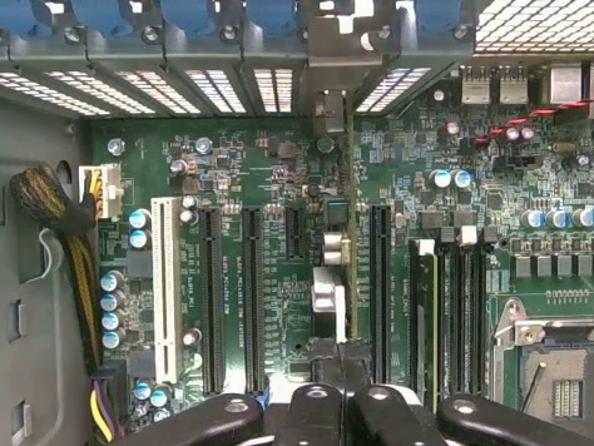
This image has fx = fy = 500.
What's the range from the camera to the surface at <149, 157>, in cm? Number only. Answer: 23.7
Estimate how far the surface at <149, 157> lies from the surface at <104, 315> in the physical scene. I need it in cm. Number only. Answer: 7.7
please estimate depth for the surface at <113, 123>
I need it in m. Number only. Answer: 0.235
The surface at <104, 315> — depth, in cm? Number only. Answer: 23.4
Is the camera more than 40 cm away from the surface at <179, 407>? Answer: No
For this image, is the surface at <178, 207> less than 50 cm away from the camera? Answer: Yes
